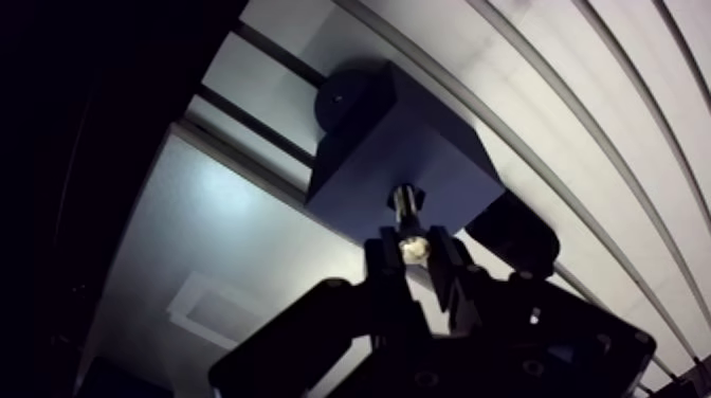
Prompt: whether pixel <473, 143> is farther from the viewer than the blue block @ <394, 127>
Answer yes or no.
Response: Yes

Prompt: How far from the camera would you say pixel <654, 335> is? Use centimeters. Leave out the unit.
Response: 38.7

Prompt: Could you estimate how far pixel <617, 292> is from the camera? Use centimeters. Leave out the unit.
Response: 33.7

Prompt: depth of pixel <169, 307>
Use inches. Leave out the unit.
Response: 14.1

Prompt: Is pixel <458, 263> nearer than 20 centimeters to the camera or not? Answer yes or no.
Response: Yes

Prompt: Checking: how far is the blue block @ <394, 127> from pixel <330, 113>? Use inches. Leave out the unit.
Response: 2.8

